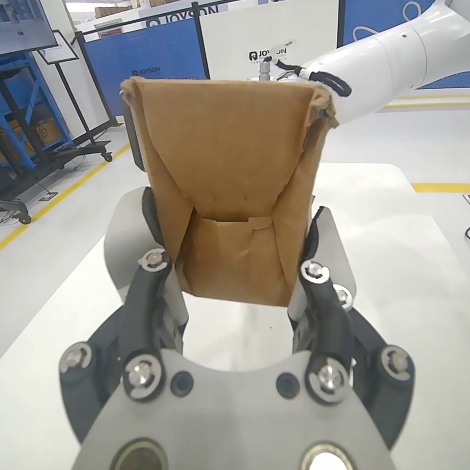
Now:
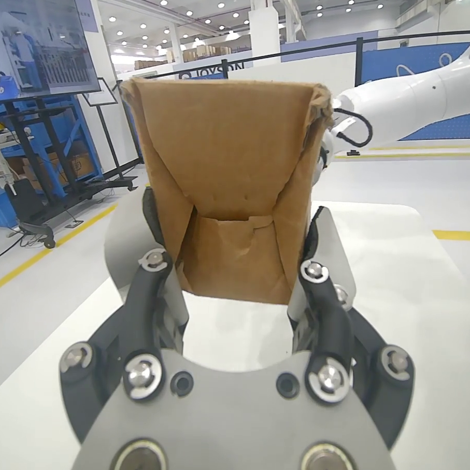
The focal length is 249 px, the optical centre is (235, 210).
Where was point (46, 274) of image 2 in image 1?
[26, 251]
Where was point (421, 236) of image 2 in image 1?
[405, 197]
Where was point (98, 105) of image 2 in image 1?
[57, 62]
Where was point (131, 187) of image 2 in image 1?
[105, 153]
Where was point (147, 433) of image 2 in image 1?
on the gripper
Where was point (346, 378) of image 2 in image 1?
on the gripper
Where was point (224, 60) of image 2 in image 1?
[194, 3]
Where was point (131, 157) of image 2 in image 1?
[102, 119]
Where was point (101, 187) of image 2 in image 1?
[72, 155]
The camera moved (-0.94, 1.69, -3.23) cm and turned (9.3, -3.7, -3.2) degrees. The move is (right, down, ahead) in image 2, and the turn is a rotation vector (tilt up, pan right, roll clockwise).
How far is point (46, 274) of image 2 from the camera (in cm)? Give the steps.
Match in image 1: (26, 251)
Lens distortion: too large to triangulate
Estimated depth ≈ 151.2 cm
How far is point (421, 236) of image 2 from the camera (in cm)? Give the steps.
Match in image 1: (405, 197)
Lens distortion: too large to triangulate
Estimated depth ≈ 48.2 cm
